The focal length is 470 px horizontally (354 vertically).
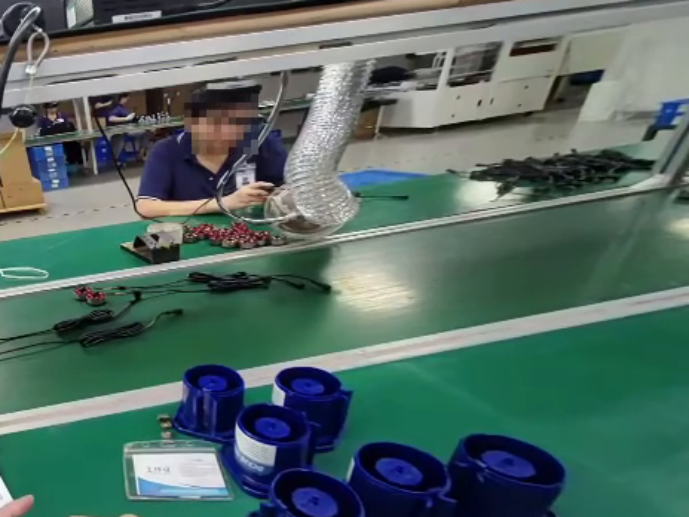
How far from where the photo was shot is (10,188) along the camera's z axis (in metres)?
3.420

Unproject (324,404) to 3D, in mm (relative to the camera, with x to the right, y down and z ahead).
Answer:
(-12, 186, 513)

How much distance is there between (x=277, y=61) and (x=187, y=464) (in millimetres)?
519

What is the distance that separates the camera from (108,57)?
372mm

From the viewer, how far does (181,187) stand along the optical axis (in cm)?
148.6

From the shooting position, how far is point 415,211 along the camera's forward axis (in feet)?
5.195

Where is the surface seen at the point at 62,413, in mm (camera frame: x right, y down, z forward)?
(-285, 247, 481)

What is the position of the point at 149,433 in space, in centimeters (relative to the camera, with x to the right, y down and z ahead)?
(-17.8, 25.7, 49.1)

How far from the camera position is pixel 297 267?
1.129 m

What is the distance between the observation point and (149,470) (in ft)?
1.458

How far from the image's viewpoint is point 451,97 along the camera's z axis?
734.3 cm

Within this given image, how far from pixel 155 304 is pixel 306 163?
1.421 feet

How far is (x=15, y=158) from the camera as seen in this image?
341.9 cm

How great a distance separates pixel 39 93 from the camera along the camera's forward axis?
0.358 m
